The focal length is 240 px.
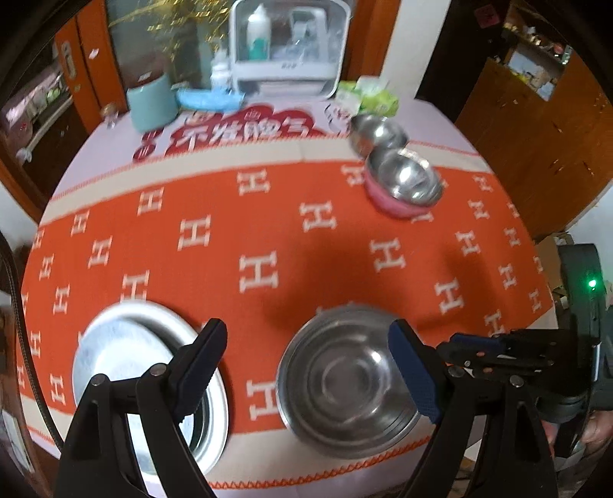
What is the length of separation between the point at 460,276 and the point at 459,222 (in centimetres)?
11.4

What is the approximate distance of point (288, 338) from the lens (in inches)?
9.80

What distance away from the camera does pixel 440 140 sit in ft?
1.58

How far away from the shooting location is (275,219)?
12.45 inches

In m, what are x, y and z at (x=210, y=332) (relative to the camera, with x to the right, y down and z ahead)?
(-0.043, 0.033, 0.097)

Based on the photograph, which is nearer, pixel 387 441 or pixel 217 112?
pixel 387 441

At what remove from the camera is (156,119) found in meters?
0.38

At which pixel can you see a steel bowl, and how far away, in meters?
(377, 132), 0.381 meters

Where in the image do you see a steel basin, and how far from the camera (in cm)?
[345, 379], 23.2 cm

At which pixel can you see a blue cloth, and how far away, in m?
(210, 97), 0.412 m

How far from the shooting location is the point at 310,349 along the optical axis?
21.6cm

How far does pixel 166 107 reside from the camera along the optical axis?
1.245ft

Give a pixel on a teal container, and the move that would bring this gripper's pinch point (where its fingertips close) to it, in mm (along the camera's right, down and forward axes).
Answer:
(149, 102), offset (-333, -373, 207)

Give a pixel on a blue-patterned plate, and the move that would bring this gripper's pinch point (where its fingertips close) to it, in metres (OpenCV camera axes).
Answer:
[114,363], offset (-0.224, 0.088, 0.058)

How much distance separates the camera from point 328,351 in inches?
9.29

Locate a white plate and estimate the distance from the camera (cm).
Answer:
(215, 402), 19.3 cm

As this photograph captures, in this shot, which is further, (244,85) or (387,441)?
(244,85)

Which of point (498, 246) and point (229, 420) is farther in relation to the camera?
point (498, 246)

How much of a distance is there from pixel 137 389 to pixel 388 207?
0.32 m

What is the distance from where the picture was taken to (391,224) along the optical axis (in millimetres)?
334

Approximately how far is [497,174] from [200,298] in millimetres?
2121

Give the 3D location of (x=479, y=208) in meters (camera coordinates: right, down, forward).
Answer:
(0.363, -0.105, 0.382)

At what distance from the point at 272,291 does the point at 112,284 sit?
0.762ft
